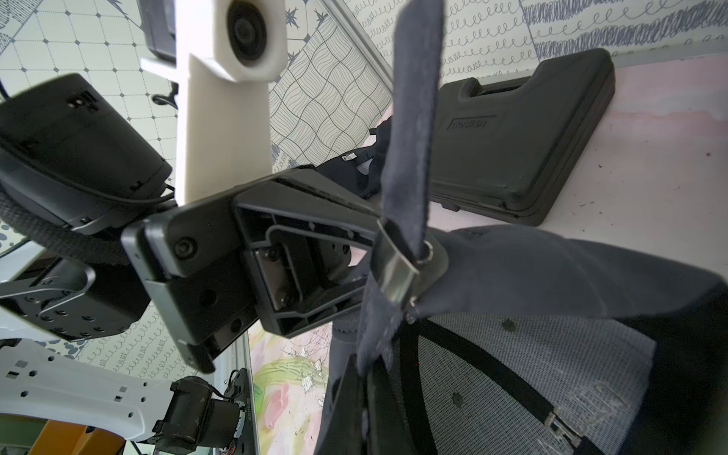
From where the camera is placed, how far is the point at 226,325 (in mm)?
112

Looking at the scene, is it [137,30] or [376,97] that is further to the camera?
[376,97]

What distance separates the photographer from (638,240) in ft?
0.722

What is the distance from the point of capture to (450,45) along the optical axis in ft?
1.655

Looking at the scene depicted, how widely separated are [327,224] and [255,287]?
47 mm

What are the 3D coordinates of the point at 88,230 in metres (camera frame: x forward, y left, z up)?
(0.137, 0.147, -0.004)

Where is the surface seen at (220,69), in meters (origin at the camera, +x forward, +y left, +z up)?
(0.091, 0.050, 0.051)

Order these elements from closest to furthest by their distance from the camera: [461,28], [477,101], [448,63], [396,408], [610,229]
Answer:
[396,408] < [610,229] < [477,101] < [461,28] < [448,63]

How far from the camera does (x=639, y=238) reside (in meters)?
0.221

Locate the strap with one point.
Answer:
(413,98)

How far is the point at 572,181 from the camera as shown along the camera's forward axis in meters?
0.282

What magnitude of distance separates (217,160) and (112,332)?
155 millimetres

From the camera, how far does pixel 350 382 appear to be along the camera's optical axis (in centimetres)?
7.8

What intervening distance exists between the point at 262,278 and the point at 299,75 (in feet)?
2.126

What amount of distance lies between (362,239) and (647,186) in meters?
0.301

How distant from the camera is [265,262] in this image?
106mm

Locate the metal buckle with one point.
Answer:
[397,267]

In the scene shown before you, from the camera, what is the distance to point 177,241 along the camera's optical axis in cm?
8.6

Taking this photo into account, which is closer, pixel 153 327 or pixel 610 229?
pixel 610 229
